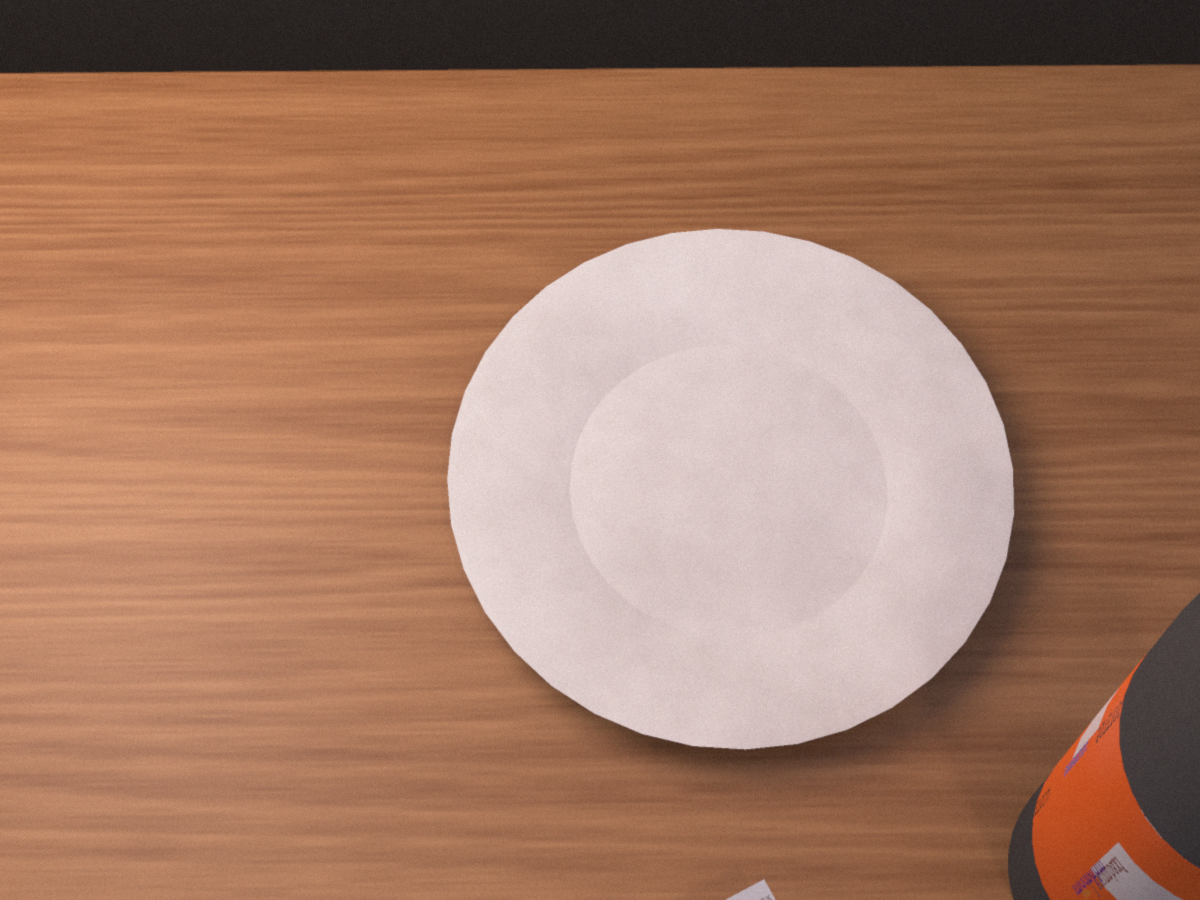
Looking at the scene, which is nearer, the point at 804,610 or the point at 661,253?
the point at 804,610

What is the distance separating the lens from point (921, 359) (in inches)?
28.09

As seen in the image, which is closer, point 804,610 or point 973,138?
point 804,610

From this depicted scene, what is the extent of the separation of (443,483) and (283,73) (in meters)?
0.188

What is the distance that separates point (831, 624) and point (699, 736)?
0.063 metres

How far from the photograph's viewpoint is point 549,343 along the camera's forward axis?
2.348 feet

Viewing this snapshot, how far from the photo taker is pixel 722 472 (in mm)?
704

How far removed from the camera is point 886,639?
26.41 inches

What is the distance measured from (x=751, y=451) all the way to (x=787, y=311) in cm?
5.6

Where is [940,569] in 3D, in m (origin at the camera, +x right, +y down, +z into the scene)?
(0.117, 0.041, 0.681)

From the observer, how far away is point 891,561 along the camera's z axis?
688 millimetres

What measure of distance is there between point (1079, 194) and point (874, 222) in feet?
0.263

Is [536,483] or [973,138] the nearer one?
[536,483]

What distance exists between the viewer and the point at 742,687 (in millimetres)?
664

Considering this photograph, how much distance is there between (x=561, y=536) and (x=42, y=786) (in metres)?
0.194

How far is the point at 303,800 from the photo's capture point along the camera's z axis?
0.659 m

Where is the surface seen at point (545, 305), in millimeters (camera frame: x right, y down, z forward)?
(-20, -53, 719)

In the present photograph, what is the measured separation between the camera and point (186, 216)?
2.465 feet

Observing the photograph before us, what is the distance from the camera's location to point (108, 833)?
0.654m

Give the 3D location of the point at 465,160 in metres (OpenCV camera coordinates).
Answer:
(-0.052, -0.112, 0.762)

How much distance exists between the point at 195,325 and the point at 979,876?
13.44 inches
